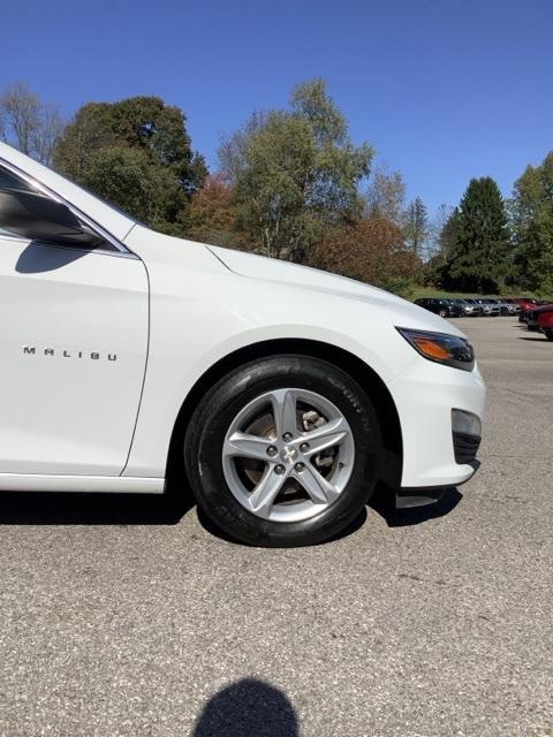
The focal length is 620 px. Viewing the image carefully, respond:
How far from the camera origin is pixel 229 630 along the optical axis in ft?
7.15

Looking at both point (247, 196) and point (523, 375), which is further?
point (247, 196)

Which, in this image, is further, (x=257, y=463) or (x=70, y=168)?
(x=70, y=168)

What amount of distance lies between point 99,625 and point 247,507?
76 centimetres

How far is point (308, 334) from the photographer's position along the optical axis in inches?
104

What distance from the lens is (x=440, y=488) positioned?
9.21 ft

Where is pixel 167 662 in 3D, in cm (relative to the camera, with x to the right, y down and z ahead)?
(-35, 94, 199)

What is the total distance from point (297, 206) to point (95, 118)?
883 inches

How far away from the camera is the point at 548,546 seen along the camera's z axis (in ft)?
9.70

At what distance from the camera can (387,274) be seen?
3688cm

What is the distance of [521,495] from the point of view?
3682 mm

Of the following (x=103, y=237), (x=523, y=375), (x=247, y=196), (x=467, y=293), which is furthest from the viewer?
(x=467, y=293)

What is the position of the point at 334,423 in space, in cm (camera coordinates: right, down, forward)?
(25, 24, 269)

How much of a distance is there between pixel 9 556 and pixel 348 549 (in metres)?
1.47

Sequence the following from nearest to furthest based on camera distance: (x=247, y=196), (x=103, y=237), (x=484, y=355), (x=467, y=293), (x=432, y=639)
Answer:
(x=432, y=639) → (x=103, y=237) → (x=484, y=355) → (x=247, y=196) → (x=467, y=293)

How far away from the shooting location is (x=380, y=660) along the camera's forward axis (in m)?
2.04

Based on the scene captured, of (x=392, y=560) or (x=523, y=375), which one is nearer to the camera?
(x=392, y=560)

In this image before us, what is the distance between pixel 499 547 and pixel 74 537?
197cm

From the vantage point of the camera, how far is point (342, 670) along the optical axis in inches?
78.0

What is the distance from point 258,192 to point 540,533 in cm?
3951

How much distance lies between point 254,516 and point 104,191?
3693 centimetres

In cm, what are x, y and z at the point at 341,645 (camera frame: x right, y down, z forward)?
(22, 94, 211)

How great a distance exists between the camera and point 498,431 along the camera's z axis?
5430 mm
